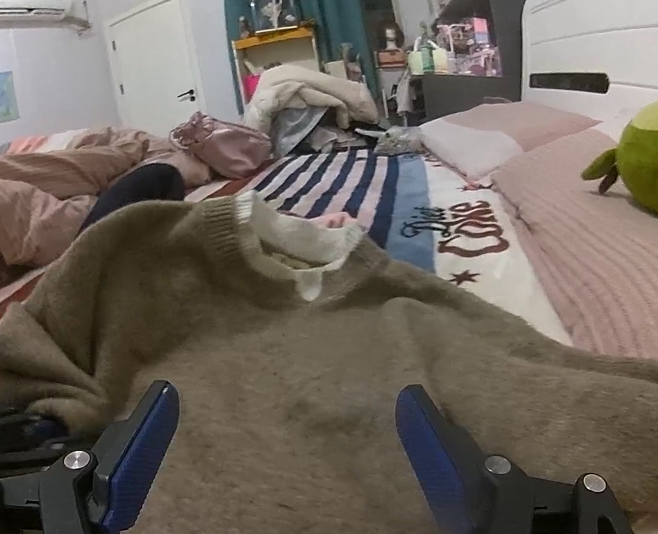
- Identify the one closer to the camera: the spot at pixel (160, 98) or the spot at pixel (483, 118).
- Should be the spot at pixel (483, 118).
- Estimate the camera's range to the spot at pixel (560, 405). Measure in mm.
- Roughly 145 mm from the viewpoint.
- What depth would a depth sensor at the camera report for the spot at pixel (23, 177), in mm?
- Close to 593 mm.
